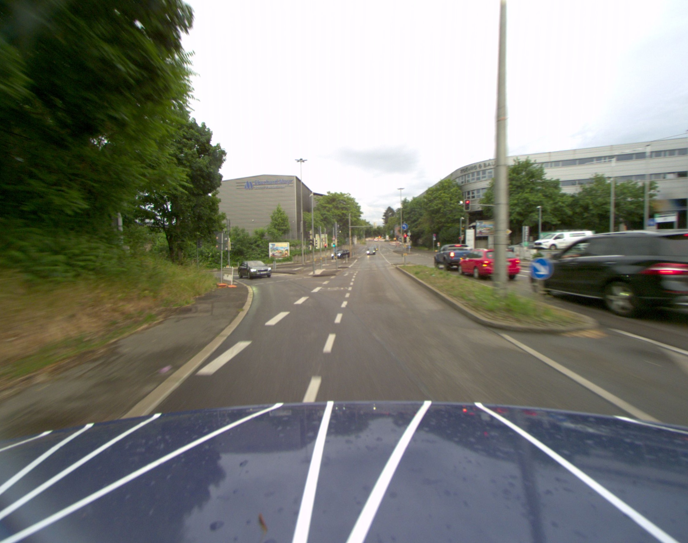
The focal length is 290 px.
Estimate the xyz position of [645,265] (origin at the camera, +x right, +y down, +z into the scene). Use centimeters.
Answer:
(561, -12, 566)

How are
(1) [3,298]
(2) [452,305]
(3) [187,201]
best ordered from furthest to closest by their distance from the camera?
1. (3) [187,201]
2. (2) [452,305]
3. (1) [3,298]

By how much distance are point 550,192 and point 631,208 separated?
33.6ft

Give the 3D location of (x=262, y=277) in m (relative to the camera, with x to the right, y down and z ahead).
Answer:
(-6.77, 0.49, 23.48)

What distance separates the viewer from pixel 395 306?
8.53 metres

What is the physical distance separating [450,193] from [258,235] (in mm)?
38362

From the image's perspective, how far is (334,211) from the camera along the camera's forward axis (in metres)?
64.9

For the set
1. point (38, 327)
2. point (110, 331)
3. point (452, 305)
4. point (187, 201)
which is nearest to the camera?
point (38, 327)

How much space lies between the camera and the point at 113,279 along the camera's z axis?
6.98m

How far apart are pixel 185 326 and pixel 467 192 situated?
62.8 metres

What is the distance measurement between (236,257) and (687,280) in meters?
48.4

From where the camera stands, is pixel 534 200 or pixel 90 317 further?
pixel 534 200

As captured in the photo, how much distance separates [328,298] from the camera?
11.3 meters

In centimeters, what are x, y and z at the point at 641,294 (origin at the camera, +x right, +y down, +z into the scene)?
(561, 42, 576)

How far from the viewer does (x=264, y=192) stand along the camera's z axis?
57.3 meters

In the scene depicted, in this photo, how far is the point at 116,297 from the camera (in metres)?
6.98

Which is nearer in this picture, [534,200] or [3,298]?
[3,298]

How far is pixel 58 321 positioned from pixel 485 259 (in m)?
14.3

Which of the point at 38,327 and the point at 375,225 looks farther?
the point at 375,225

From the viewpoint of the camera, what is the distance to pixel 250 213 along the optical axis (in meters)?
57.9

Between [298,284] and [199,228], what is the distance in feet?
49.1

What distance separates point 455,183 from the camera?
6023 cm

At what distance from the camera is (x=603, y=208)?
146 feet
